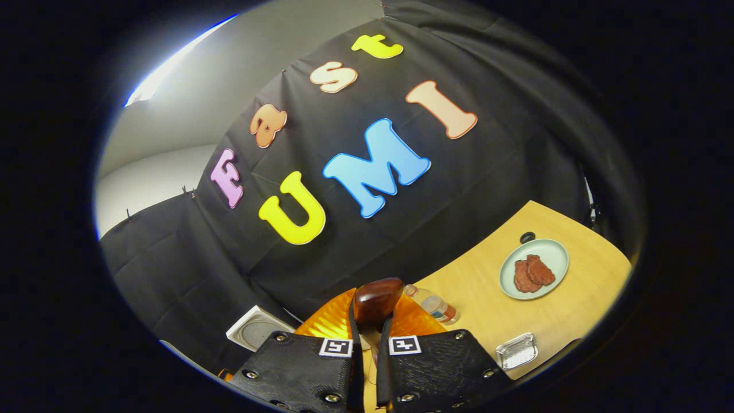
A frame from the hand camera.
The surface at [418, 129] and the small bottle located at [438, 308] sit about 0.668 meters from each other.
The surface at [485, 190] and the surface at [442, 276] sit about 0.409 meters from each other.
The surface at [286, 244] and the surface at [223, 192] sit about 0.519 meters from each other.
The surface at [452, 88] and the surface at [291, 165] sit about 0.794 meters from each other.
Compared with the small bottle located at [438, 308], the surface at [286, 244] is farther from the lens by 0.472 meters.
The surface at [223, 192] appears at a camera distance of 0.811 meters.
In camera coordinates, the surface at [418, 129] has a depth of 0.628 meters.
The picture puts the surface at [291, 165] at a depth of 0.753 meters.
